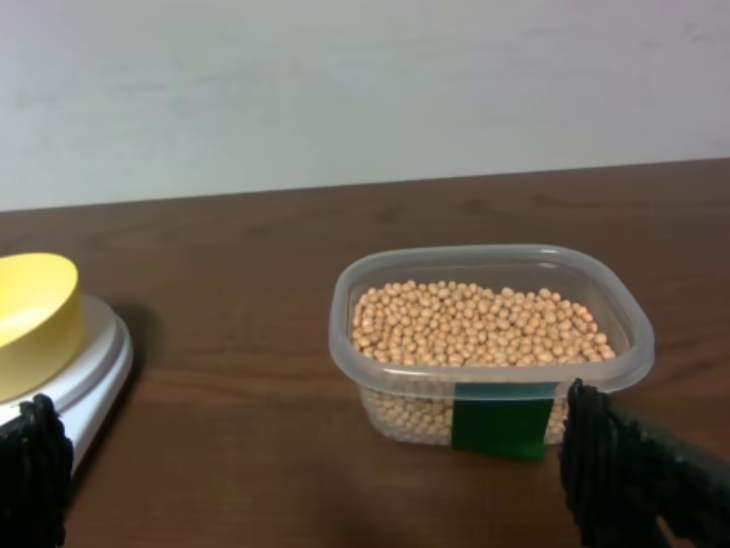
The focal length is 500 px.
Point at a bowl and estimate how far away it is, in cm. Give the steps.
Position in the image: (467, 396)
Edge pixels: (330, 349), (653, 342)
Span in the image = √((653 - 330)² + (349 - 342)²) = 323 px
True span ≈ 15.3 cm
Depth = focal length × true span / span in the image = 500 × 15.3 / 323 = 23.7 cm
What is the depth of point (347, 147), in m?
0.590
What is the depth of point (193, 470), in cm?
29.2
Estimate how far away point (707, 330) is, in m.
0.332
